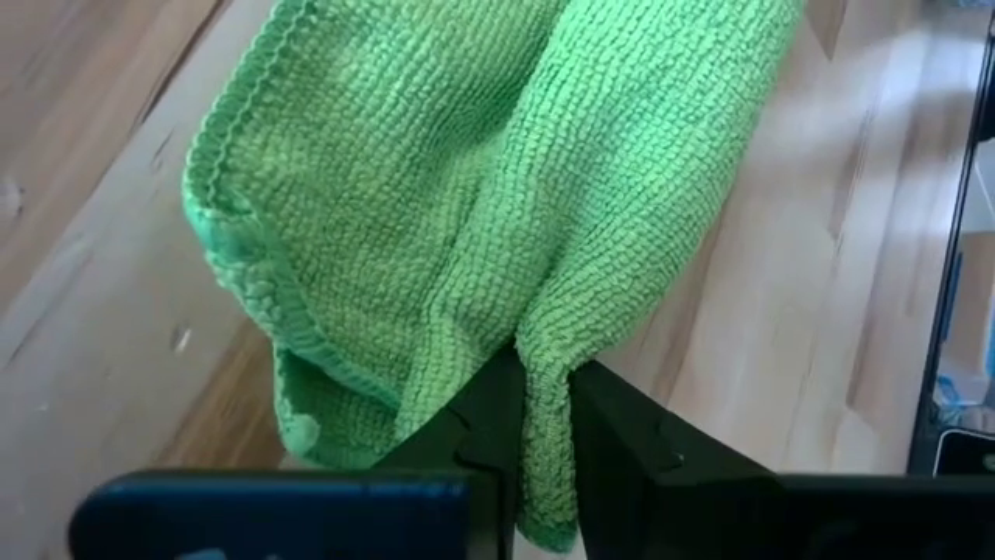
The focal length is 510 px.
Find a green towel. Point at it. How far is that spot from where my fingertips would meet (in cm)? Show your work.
Where the fingertips would meet: pixel (548, 372), depth ≈ 11.0 cm
Green towel: pixel (464, 156), depth ≈ 9.2 cm
Ahead = object depth - fingertip depth = 9.2 - 11.0 = -1.8 cm
Right of the fingertips ≈ -1.7 cm
Down from the fingertips ≈ -4.2 cm
Total distance = sqrt(ahead^2 + right^2 + down^2) = sqrt((-1.8)^2 + (-1.7)^2 + (-4.2)^2) = 4.9 cm
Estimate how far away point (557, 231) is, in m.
0.094
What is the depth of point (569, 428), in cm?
8.9
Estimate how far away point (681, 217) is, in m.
0.097
